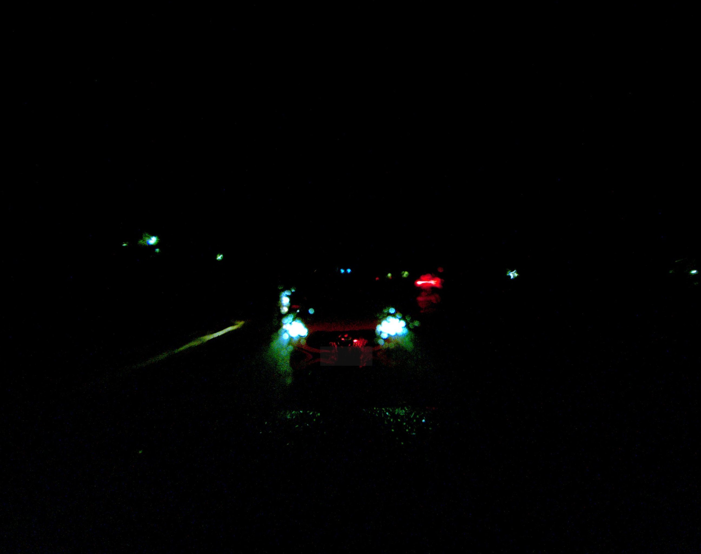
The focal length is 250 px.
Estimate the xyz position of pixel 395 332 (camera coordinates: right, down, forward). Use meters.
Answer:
(0.65, 0.78, 3.64)

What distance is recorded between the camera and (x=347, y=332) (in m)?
3.40

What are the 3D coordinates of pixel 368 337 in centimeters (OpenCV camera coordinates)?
(23, 78, 332)

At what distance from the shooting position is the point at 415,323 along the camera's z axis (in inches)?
343

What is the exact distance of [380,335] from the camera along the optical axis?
3.32 m

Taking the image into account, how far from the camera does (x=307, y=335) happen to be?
135 inches

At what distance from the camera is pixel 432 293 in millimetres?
22093

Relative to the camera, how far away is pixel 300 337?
3.44 metres

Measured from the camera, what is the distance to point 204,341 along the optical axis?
257 inches

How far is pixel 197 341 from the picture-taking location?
6410mm

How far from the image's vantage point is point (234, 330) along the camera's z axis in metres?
8.11

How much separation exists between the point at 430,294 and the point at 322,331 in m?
16.8

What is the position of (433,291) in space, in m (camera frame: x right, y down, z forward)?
(6.29, 0.89, 18.97)

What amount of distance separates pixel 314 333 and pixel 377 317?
104cm
